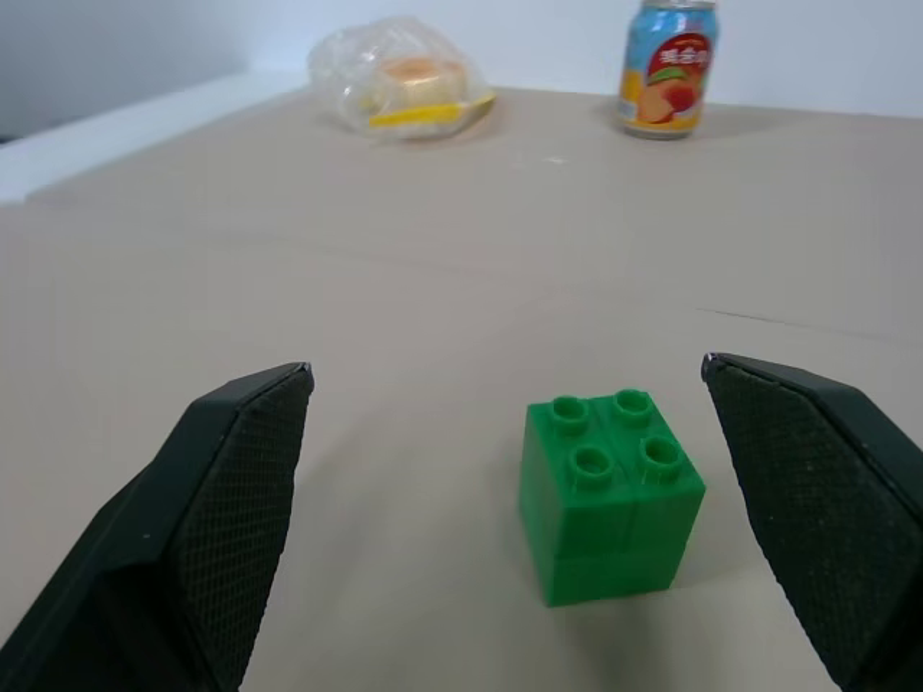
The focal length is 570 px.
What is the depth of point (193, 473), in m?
0.063
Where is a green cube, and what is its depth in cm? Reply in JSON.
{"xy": [613, 495], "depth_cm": 12.0}
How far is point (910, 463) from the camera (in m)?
0.062
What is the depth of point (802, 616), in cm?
7.4
